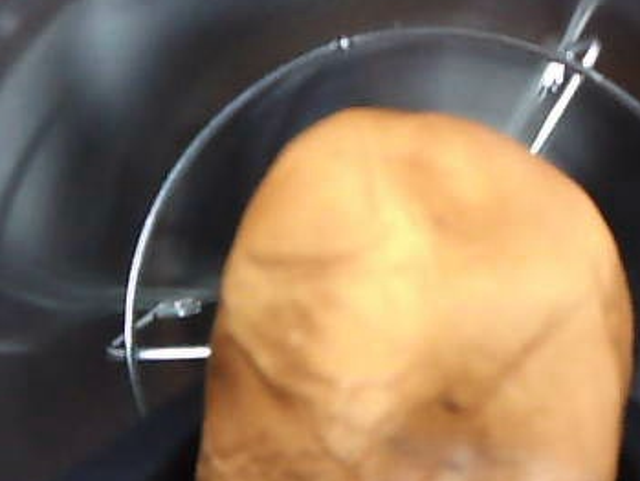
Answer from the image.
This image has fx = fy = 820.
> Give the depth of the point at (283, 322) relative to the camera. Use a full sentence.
Measured from the camera, the point at (283, 322) is 88 millimetres away.
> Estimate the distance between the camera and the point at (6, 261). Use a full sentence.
In camera coordinates, the point at (6, 261) has a depth of 145 millimetres.
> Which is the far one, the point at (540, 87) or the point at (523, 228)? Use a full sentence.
Between the point at (523, 228) and the point at (540, 87), the one that lies farther from the camera is the point at (540, 87).
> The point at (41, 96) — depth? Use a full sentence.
Measured from the camera, the point at (41, 96) is 140 millimetres away.
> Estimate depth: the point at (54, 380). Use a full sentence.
From the lens, the point at (54, 380) is about 150 millimetres away.
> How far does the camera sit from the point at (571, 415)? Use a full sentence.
The distance from the camera to the point at (571, 415) comes out to 84 millimetres.
